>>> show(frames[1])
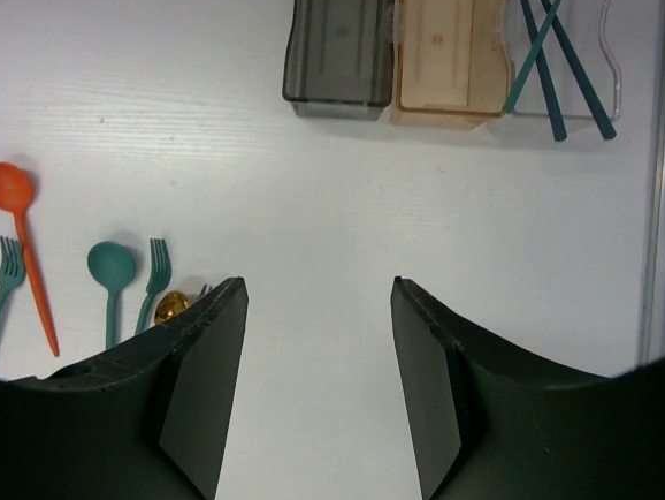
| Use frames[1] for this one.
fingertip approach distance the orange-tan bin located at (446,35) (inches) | 11.7 |
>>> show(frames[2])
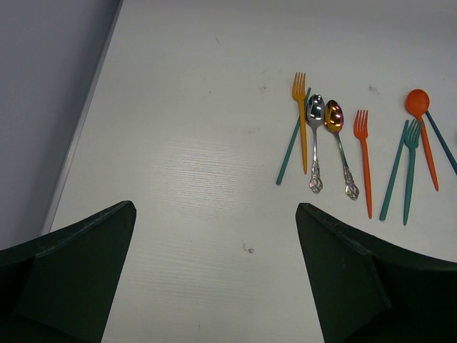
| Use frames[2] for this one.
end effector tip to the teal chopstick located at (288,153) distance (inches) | 12.3 |
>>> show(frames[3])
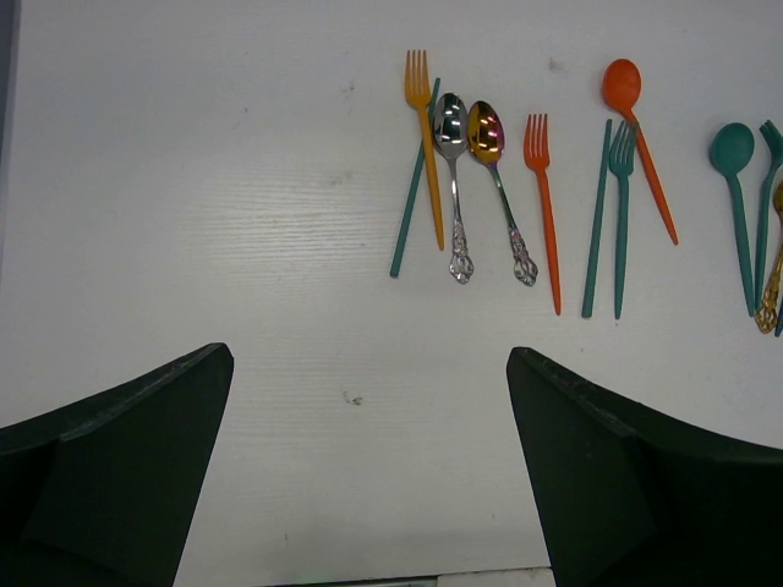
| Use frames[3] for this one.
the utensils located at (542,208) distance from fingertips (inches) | 12.5 |
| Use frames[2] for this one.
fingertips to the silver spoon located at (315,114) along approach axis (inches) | 11.0 |
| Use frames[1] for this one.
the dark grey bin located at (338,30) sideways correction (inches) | 0.7 right |
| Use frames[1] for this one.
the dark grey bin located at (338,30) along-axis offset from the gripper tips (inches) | 11.9 |
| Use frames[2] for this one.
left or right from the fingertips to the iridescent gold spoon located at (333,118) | right |
